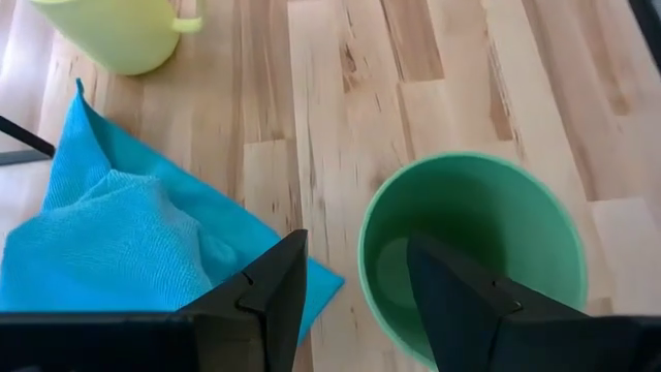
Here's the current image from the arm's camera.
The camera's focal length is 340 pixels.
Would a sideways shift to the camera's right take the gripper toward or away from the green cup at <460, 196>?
toward
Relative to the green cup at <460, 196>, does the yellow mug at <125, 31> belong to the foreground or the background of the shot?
the background
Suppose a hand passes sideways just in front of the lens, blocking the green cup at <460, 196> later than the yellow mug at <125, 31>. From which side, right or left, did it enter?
left
